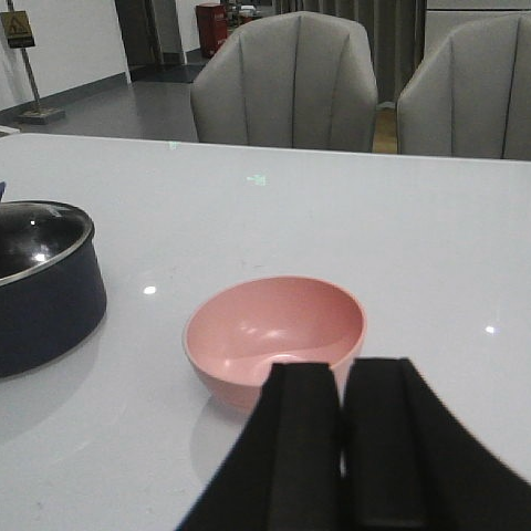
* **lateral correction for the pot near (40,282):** left
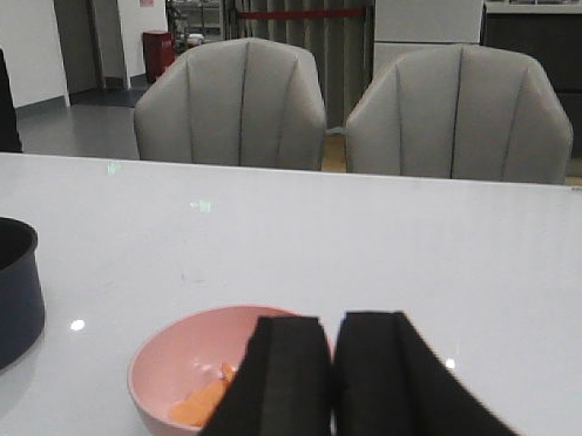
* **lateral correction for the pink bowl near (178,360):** left
